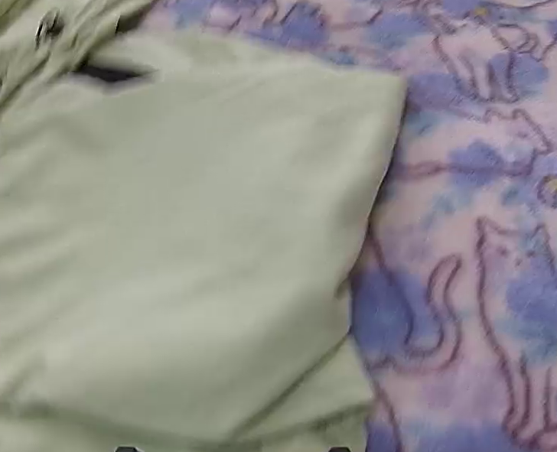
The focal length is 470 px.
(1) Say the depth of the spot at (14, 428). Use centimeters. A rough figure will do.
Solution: About 16 centimeters.
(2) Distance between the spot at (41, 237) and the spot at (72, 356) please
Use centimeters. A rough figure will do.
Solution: About 8 centimeters.
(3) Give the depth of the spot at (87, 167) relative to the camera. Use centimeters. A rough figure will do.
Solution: About 25 centimeters.
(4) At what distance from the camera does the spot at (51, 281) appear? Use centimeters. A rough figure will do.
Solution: About 20 centimeters.
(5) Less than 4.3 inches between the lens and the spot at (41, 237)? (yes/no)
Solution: No.
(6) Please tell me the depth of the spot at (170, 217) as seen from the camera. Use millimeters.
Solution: About 218 millimeters.
